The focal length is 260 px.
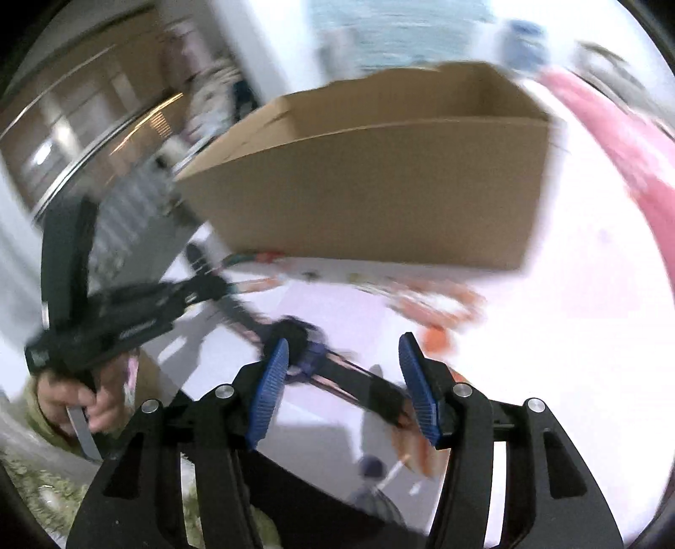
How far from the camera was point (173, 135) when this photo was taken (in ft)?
5.872

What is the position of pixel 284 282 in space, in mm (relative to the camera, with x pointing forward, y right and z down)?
(239, -56, 4)

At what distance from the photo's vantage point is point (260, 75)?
1.287 meters

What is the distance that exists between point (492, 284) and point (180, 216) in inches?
84.74

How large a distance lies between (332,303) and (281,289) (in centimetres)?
5.7

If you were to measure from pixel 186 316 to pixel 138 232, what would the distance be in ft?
7.607

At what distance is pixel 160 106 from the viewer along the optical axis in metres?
1.571

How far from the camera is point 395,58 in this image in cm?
135.5

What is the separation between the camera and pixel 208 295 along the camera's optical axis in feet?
0.657

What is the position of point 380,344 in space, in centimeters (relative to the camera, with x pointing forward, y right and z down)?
(17.4, 2.4, 4.6)

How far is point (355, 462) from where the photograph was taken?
0.129m

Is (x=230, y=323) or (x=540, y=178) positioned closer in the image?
(x=540, y=178)

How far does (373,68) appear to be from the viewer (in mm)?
1483

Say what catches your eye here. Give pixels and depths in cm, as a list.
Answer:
- watch (304,342): 18.2 cm

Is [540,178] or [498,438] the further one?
[540,178]

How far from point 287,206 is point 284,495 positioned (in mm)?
211

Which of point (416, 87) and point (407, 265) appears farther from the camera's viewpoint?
point (416, 87)

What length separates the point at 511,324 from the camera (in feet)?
0.482
